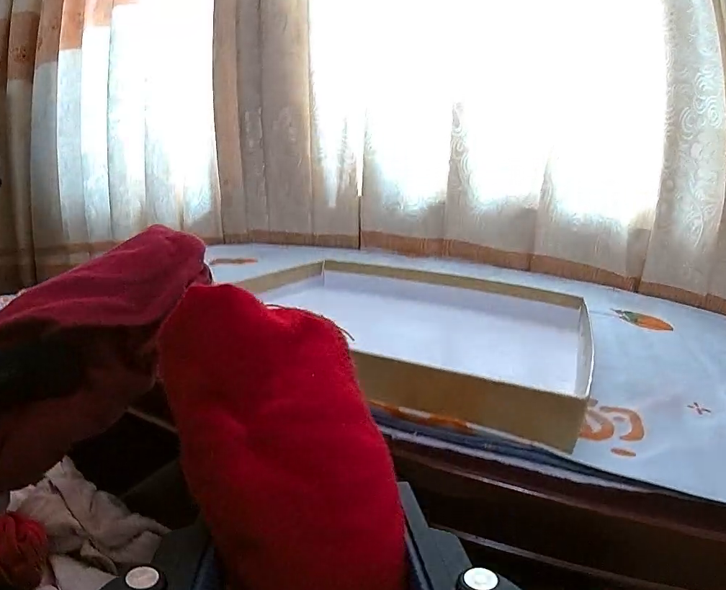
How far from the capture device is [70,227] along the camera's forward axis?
117.5 cm

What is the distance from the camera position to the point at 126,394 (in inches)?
5.85

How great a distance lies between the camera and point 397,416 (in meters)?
0.233

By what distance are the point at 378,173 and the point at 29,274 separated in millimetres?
1358

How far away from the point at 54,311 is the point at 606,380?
339 mm

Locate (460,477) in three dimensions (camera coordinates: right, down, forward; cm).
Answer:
(4.9, 8.6, 20.1)

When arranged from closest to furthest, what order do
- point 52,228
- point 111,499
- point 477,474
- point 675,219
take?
point 477,474, point 111,499, point 675,219, point 52,228

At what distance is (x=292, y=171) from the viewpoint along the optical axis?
0.845 m

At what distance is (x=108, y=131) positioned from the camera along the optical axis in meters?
0.984

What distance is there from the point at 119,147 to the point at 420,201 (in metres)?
0.767

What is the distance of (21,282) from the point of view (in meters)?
1.339

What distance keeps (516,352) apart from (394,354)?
3.92 inches

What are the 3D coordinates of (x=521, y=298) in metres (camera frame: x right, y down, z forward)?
(0.165, -0.001, 0.446)

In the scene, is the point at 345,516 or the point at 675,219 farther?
the point at 675,219

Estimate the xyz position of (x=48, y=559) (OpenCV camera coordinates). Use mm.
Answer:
(-233, 187, 226)

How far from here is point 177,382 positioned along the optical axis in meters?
0.086

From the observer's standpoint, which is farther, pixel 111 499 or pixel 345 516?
pixel 111 499

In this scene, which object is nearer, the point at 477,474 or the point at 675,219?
the point at 477,474

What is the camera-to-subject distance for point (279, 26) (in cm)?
75.9

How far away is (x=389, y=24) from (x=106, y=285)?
2.462 ft

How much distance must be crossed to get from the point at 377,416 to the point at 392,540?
163 mm

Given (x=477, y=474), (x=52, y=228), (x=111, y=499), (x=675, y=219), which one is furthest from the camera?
(x=52, y=228)

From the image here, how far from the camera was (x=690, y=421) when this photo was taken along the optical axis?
0.762 ft
